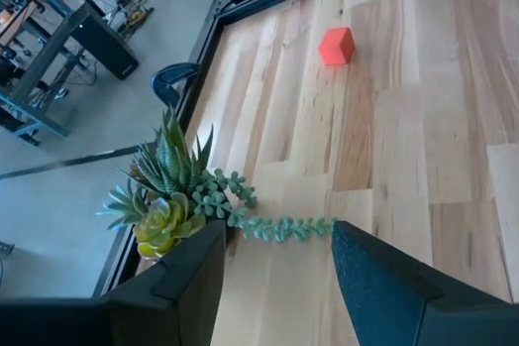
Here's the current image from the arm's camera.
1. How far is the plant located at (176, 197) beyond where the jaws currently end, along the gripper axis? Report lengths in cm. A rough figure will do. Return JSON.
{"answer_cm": 18}
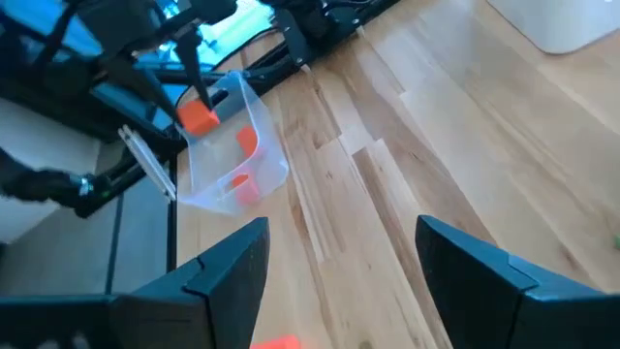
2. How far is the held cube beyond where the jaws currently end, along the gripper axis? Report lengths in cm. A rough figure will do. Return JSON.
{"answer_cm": 25}
